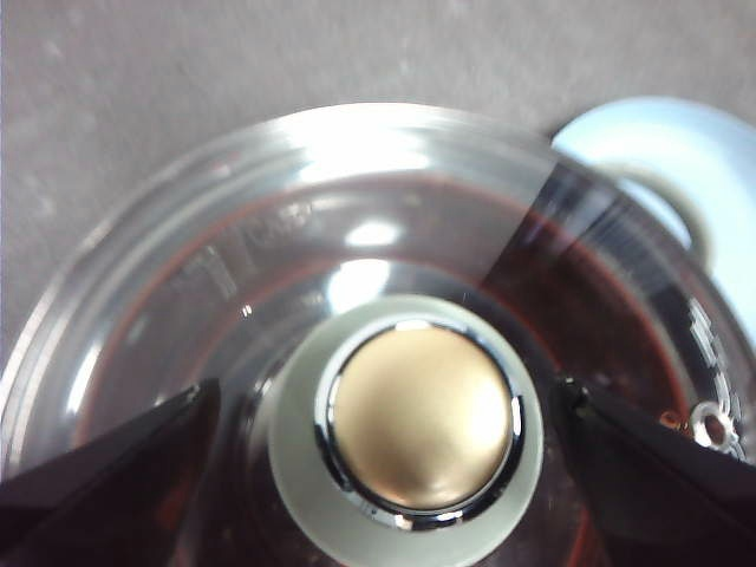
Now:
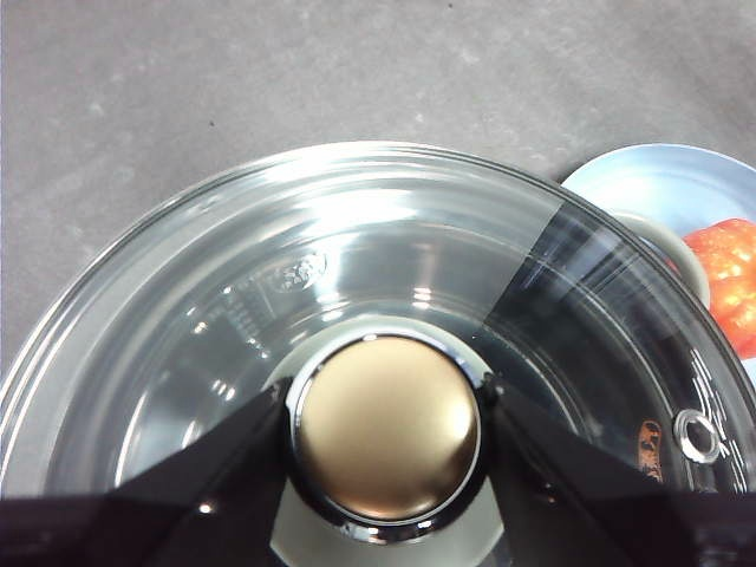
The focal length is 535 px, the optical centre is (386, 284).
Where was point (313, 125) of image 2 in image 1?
[291, 72]
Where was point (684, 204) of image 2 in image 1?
[676, 163]
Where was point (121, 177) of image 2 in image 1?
[80, 124]
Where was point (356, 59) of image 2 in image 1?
[336, 3]
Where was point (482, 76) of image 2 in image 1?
[470, 25]
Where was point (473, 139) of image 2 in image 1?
[460, 91]
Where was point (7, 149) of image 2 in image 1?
out of view
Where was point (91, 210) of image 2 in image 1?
[48, 159]
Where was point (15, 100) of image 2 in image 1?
out of view
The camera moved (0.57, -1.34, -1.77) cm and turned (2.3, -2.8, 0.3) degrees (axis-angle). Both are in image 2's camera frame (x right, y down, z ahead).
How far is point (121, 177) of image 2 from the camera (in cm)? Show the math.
In image 1: (80, 124)
Lens distortion: small
Without the rotation = (80, 124) rotated by (-2.3, 2.8, -0.3) degrees = (116, 152)
Shift in y = 152 - 177 = -25 px
Pixels from centre = 152 - 284 = -132 px
Depth = (focal length * move down - pixels from centre * move ahead) / shift = (535 * (-1.34) - (-132) * (-1.77)) / (-25) = (-716.9 - 233.64) / (-25) = -950.54 / (-25) = 38.0 cm
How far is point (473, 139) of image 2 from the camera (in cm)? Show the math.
In image 1: (460, 91)
Lens distortion: small
Without the rotation = (460, 91) rotated by (-2.3, 2.8, -0.3) degrees = (485, 113)
Shift in y = 113 - 139 = -26 px
Pixels from centre = 113 - 284 = -171 px
Depth = (focal length * move down - pixels from centre * move ahead) / shift = (535 * (-1.34) - (-171) * (-1.77)) / (-26) = (-716.9 - 302.67) / (-26) = -1019.57 / (-26) = 39.2 cm
